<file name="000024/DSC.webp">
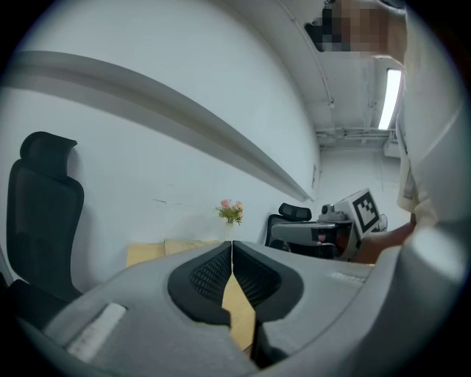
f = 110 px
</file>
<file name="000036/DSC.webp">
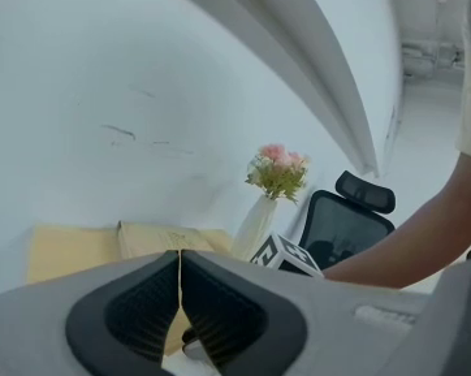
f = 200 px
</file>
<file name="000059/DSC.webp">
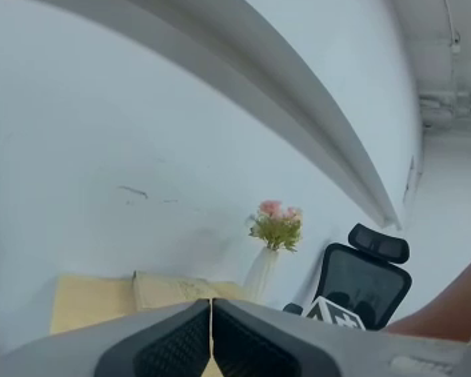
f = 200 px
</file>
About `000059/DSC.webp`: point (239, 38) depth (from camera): 522 millimetres
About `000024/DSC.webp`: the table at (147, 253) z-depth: 415 millimetres
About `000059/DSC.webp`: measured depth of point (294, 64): 559 millimetres
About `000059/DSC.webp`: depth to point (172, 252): 567 millimetres
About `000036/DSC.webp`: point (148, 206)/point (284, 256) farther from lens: point (148, 206)
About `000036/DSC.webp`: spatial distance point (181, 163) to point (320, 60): 691 millimetres
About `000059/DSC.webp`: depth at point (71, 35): 309 millimetres
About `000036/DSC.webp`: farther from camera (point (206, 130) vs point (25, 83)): point (206, 130)
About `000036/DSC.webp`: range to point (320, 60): 690 millimetres
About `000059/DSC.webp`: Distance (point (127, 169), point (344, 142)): 965 millimetres
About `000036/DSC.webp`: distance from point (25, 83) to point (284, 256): 488 millimetres
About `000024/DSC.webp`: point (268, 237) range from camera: 1160 millimetres
